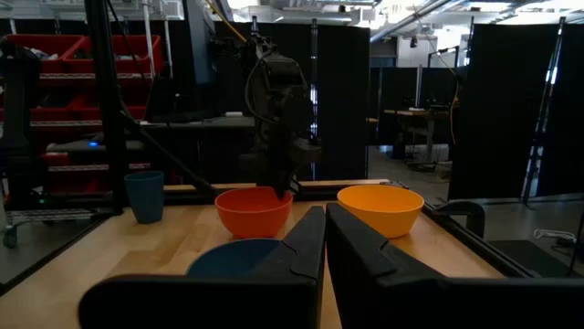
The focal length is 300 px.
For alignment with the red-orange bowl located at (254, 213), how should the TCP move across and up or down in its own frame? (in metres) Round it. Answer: 0.08 meters left; 0.20 meters down.
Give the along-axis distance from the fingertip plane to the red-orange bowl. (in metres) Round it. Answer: 0.36 meters.
